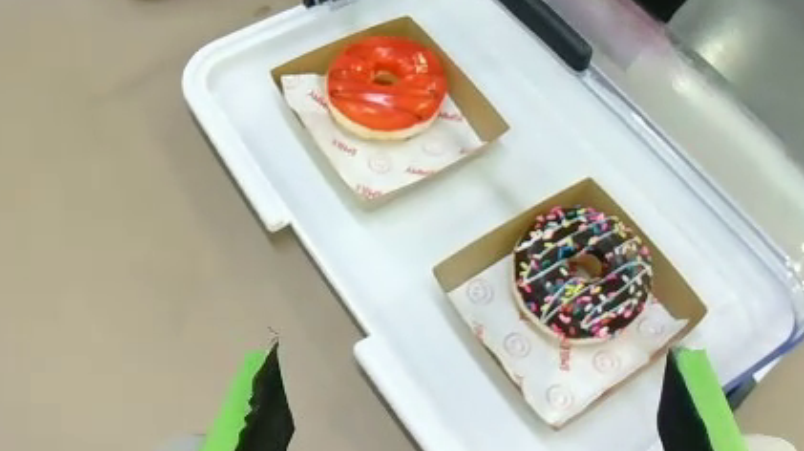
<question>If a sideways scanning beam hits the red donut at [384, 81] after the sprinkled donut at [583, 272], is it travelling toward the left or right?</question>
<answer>Left.</answer>
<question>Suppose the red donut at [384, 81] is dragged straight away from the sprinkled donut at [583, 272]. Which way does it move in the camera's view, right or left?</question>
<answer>Left.</answer>
